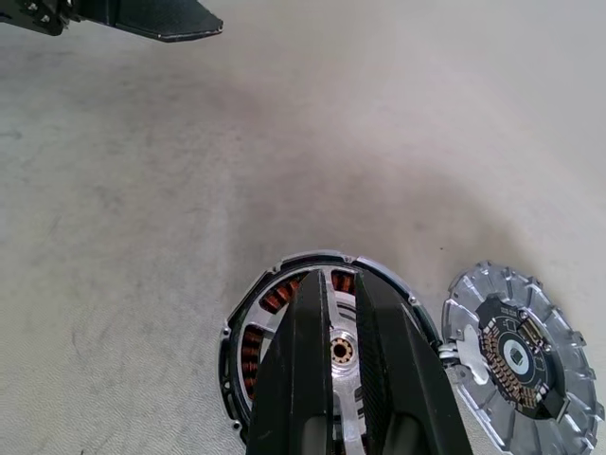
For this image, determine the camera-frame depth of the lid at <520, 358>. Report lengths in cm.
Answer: 16.9 cm
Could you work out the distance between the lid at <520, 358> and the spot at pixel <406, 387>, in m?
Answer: 0.138 m
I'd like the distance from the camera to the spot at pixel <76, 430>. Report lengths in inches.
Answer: 5.6 in
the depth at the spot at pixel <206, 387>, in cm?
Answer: 15.6 cm
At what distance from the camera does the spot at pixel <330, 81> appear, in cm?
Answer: 28.4 cm
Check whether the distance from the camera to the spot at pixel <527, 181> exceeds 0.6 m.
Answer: No
